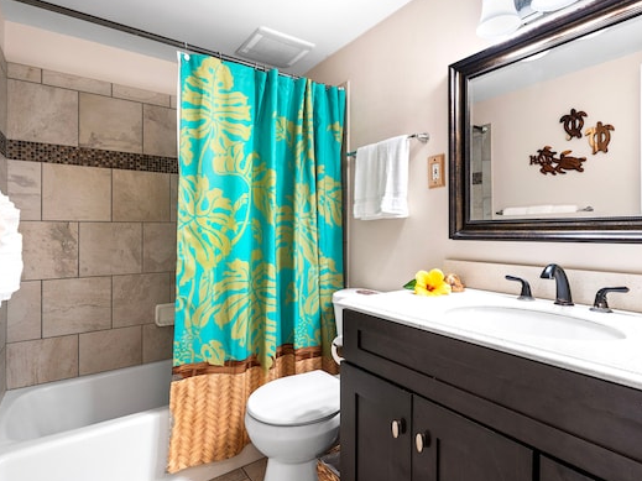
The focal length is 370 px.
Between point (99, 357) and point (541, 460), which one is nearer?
point (541, 460)

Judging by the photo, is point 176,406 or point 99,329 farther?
point 99,329

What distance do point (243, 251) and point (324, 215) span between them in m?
0.54

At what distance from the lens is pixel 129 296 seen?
2.28 metres

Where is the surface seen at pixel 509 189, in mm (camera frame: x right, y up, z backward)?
(720, 194, -1380)

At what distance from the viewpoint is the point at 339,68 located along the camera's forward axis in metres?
2.27

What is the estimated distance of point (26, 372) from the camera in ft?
6.57

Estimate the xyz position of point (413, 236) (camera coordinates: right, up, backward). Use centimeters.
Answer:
(45, 2, -177)

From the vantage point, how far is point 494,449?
77cm

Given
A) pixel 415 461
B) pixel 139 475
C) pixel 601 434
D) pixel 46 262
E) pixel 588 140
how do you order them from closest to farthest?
pixel 601 434 < pixel 415 461 < pixel 588 140 < pixel 139 475 < pixel 46 262

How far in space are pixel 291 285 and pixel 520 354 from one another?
4.66 ft

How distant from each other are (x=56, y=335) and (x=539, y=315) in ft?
7.68

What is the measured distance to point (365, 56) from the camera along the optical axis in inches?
81.2

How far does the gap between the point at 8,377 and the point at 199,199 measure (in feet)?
4.60

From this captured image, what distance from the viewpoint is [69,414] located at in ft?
6.65

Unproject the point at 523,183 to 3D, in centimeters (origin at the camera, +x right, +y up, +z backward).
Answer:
(75, 21, -134)

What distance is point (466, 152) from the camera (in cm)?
150

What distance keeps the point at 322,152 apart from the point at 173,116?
1.05 metres

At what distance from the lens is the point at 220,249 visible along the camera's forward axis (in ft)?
5.83

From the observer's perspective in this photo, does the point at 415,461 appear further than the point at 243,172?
No

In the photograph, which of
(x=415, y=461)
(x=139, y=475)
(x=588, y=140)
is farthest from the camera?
(x=139, y=475)

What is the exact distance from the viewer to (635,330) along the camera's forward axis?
0.86 metres

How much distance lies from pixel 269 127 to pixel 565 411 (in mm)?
1707
